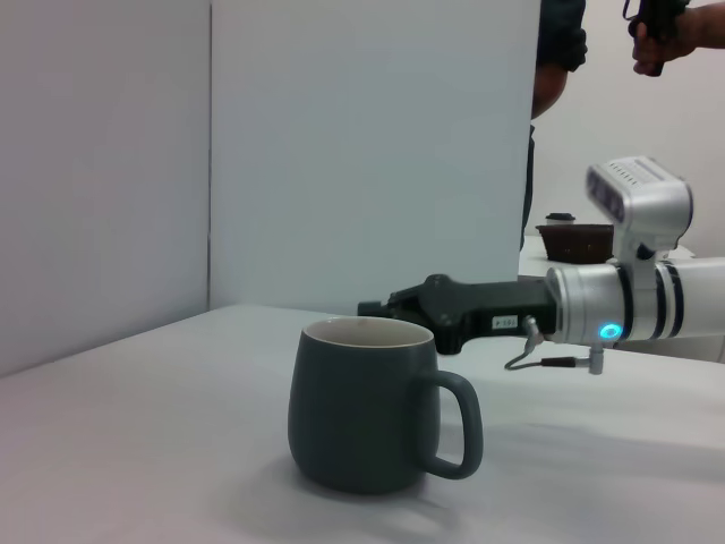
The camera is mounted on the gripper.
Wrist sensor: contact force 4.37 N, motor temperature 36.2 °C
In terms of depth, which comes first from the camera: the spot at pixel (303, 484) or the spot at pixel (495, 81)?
the spot at pixel (303, 484)
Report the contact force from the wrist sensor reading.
4.37 N
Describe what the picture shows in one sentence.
A dark grey mug stands on a white table in front of a white panel, with a silver and black robot arm reaching in from the right and part of a person in the background.
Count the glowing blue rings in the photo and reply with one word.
One
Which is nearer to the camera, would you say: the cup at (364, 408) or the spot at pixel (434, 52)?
the cup at (364, 408)
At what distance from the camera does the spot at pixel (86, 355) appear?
66.1 cm
